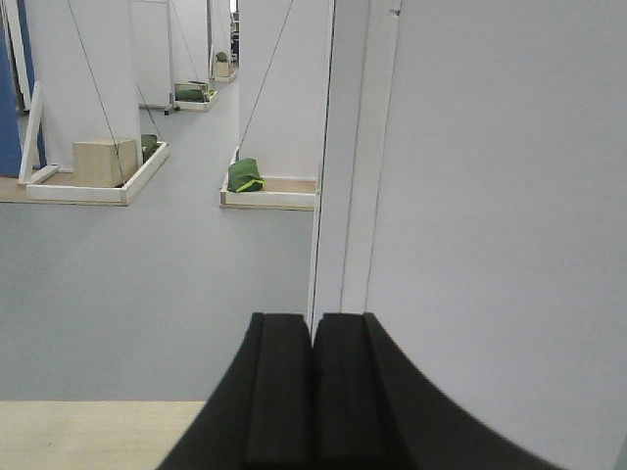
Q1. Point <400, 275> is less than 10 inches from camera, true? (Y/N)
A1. N.

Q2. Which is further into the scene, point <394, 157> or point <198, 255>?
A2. Point <198, 255>.

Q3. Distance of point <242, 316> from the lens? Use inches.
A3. Roughly 72 inches.

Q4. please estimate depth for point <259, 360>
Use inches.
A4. Roughly 4 inches.

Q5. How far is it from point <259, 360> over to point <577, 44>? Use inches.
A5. Roughly 20 inches.

